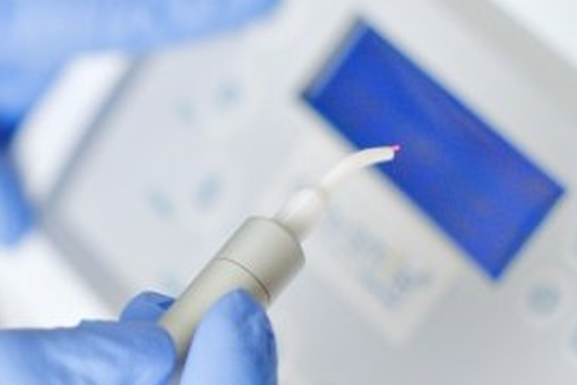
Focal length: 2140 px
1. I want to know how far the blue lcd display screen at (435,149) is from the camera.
About 19.2 in.
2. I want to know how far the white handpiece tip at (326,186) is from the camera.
About 17.4 in.
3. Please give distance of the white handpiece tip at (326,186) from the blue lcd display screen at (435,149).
About 2.2 in.
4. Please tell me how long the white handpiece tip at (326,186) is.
About 1.1 in.
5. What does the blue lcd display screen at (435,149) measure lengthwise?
About 2.4 in.
